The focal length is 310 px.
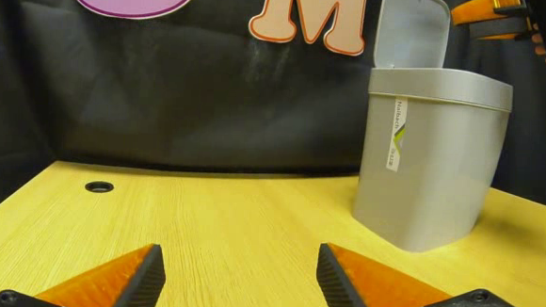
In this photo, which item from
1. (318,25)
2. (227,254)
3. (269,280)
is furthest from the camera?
(318,25)

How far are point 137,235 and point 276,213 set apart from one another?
0.235 meters

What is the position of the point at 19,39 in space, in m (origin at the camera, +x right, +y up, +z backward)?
(-0.446, 0.217, -0.353)

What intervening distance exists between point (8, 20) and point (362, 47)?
2.467ft

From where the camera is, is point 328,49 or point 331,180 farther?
point 331,180

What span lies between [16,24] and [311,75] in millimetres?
605

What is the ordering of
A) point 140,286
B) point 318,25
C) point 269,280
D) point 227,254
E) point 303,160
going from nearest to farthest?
1. point 140,286
2. point 269,280
3. point 227,254
4. point 318,25
5. point 303,160

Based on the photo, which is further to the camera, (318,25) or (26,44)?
(318,25)

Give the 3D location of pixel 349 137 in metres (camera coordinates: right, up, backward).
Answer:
(0.187, 0.039, -0.714)

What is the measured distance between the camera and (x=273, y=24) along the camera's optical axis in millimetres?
532

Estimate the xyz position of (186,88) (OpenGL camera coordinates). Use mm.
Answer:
(-158, 136, -525)

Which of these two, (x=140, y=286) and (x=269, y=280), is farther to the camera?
(x=269, y=280)

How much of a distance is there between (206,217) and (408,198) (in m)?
0.305

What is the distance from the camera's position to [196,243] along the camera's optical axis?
14.65 inches

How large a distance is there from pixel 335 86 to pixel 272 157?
0.753 feet

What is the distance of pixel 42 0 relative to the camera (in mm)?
338

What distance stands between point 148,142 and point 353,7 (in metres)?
0.564

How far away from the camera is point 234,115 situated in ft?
1.929

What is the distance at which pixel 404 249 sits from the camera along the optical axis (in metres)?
0.406

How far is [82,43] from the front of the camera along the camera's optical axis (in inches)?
16.33

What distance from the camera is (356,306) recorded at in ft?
0.318

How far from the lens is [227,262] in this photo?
340 millimetres

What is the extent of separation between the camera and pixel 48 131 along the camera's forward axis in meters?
0.478
